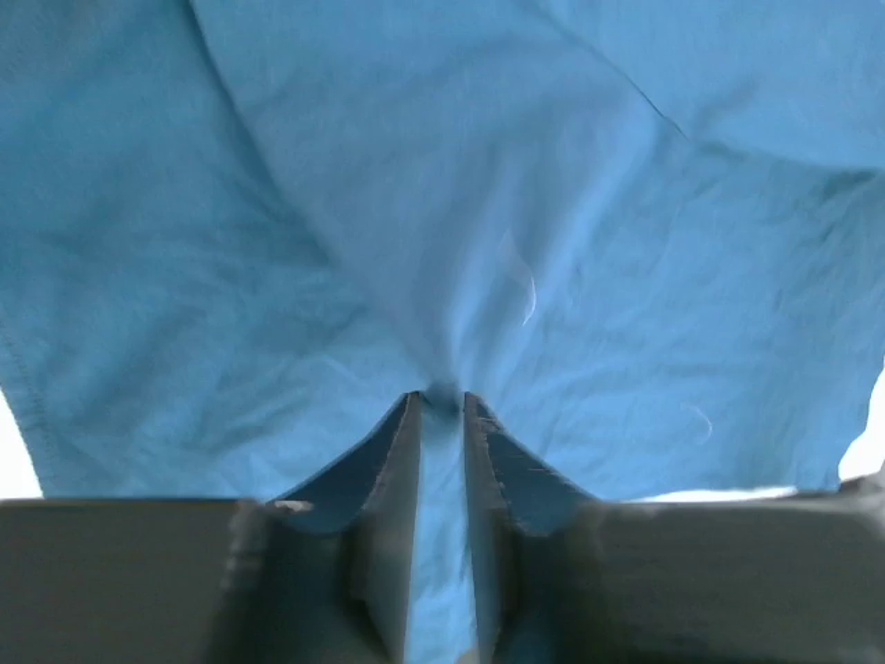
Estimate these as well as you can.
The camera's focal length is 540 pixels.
Quick one: lateral offset from the jaws to the cloth at pixel (595, 215)? Tell me briefly. Roughly 87mm to the right.
What is the forward (approach-axis) distance from the jaw tips to the cloth at pixel (595, 215)? Tell me briefly. 153mm or so.
